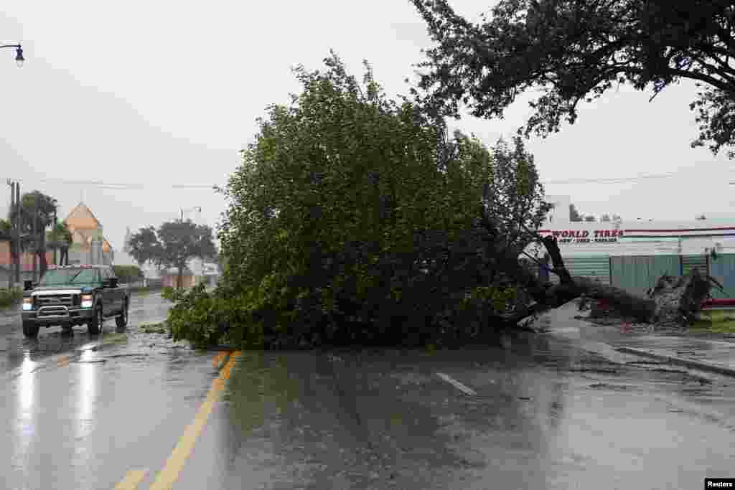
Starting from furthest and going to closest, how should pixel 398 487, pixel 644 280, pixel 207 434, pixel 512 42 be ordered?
pixel 644 280
pixel 512 42
pixel 207 434
pixel 398 487

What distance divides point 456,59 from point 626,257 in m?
26.1

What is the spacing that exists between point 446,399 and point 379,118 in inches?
384

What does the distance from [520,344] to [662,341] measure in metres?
3.62

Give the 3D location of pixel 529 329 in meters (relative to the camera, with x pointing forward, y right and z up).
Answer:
(24.70, 5.00, -2.62)

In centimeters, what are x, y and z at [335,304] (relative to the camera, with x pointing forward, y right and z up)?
(1853, -74, -138)

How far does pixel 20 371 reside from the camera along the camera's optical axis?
14.0 m

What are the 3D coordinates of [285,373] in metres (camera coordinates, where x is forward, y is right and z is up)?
(13.70, -1.41, -2.20)

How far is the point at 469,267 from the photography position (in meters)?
20.0

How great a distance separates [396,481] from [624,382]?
311 inches

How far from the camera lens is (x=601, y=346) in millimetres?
19859

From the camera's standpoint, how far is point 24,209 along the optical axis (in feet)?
233

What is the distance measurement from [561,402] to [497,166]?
13641 mm

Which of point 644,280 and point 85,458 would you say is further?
point 644,280

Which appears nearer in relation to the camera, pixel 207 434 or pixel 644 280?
pixel 207 434

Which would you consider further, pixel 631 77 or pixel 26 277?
pixel 26 277

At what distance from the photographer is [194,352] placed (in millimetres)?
17531

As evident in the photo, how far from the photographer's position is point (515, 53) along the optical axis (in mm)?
16516

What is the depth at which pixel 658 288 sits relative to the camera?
2766 centimetres

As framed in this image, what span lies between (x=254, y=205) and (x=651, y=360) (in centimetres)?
958

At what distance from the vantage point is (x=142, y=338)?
2153 cm

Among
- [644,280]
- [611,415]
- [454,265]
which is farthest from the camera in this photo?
[644,280]

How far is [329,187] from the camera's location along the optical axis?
18.1 metres
